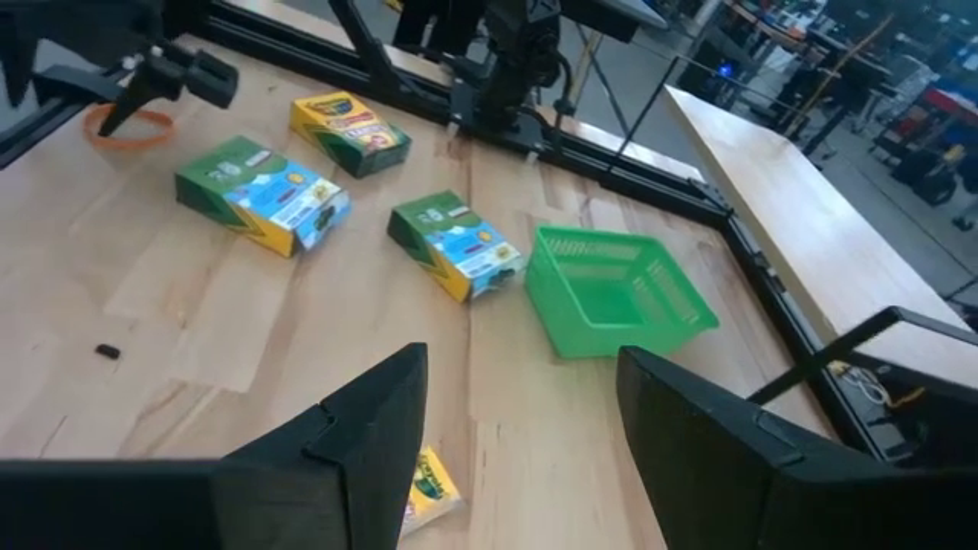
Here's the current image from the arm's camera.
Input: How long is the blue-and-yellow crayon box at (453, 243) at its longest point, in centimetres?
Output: 10.4 centimetres.
